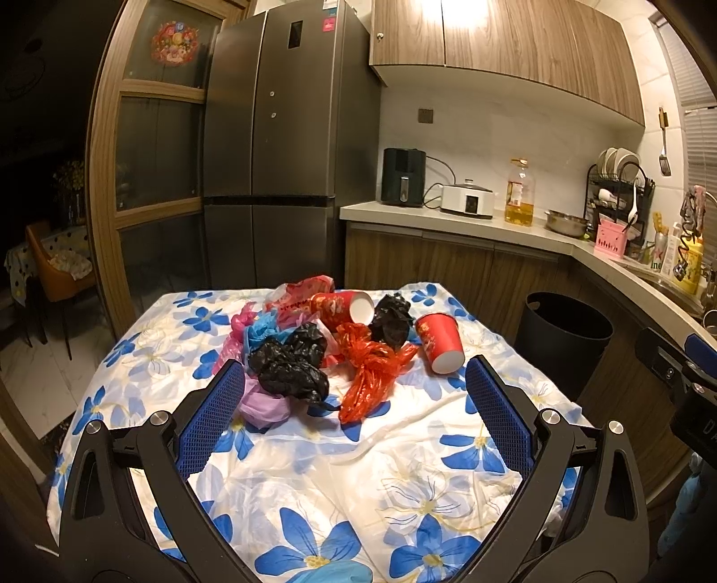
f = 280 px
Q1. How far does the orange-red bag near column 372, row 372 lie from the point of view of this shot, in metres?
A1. Somewhere near 0.334 metres.

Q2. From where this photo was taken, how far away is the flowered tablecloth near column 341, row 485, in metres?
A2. Approximately 0.217 metres.

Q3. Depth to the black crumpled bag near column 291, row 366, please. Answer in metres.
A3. 0.293 metres from the camera.

